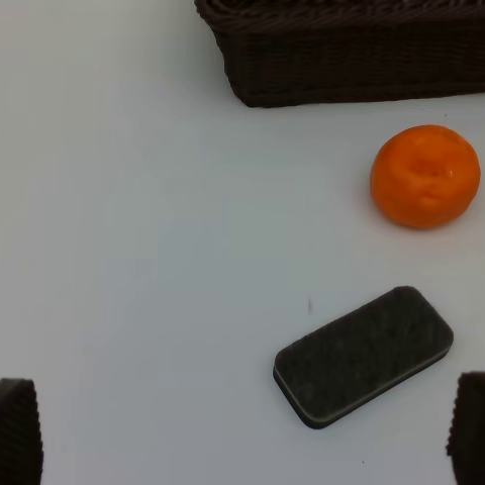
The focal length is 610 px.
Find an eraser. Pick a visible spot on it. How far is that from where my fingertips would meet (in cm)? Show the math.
Where the fingertips would meet: pixel (244, 396), depth ≈ 12.4 cm
Eraser: pixel (364, 356), depth ≈ 37.8 cm
Ahead = object depth - fingertip depth = 37.8 - 12.4 = 25.4 cm
Right of the fingertips ≈ 8.1 cm
Down from the fingertips ≈ 3.7 cm
Total distance = √(ahead² + right² + down²) = √(25.4² + 8.1² + 3.7²) = 26.9 cm
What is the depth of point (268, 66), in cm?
47.5
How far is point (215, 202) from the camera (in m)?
0.466
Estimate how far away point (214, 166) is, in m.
0.487
